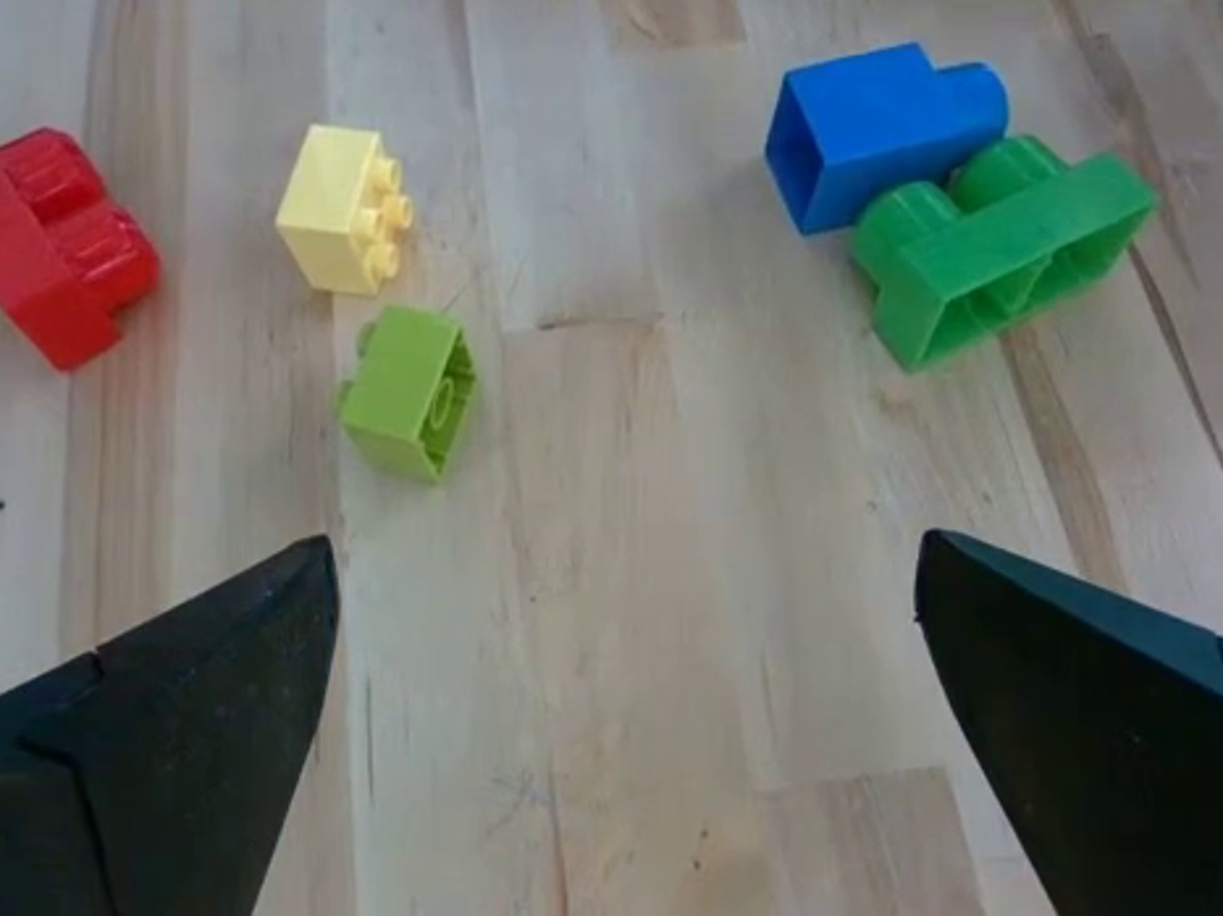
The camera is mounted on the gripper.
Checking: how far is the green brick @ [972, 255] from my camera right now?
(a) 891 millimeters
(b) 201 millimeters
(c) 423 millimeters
(b) 201 millimeters
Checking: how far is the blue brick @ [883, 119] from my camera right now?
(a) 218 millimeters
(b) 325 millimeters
(a) 218 millimeters
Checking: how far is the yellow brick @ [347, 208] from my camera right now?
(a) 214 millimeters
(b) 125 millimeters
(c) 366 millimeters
(a) 214 millimeters
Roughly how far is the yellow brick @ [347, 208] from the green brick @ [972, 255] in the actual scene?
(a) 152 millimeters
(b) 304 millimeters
(a) 152 millimeters
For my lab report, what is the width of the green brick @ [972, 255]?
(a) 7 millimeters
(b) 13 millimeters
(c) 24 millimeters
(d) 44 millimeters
(d) 44 millimeters
